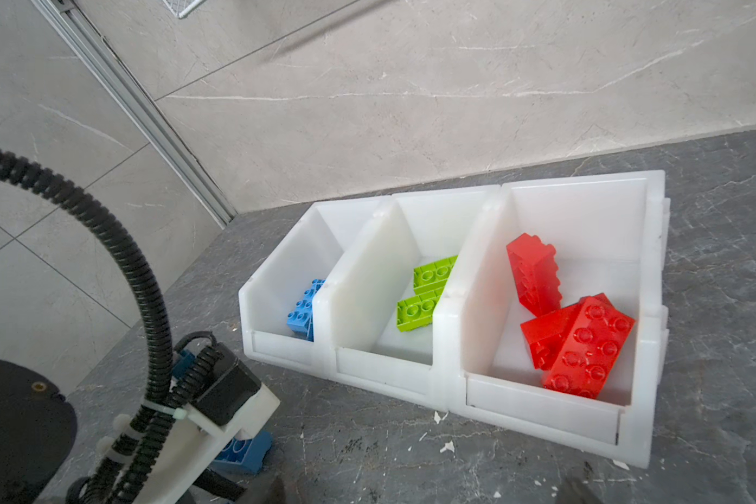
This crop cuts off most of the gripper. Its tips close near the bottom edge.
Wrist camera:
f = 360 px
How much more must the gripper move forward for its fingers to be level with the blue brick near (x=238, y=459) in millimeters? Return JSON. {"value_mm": 159}
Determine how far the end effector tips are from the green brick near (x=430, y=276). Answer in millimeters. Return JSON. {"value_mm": 287}
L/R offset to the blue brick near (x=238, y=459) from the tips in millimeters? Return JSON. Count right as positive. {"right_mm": -154}
